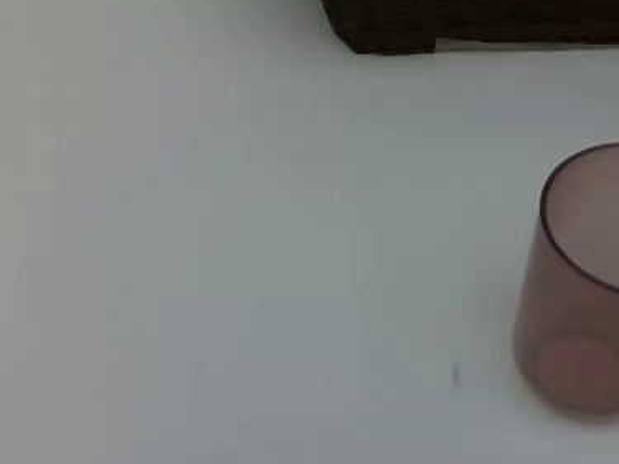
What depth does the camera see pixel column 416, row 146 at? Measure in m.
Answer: Approximately 0.492 m.
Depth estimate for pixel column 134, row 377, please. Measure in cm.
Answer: 41.5 cm, roughly.
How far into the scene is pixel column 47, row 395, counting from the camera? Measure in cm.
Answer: I'd say 41.0 cm.
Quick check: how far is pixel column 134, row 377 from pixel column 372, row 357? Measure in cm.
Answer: About 9.9 cm apart.
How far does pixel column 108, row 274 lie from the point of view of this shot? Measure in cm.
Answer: Somewhere near 44.7 cm.
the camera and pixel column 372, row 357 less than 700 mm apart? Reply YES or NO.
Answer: YES.
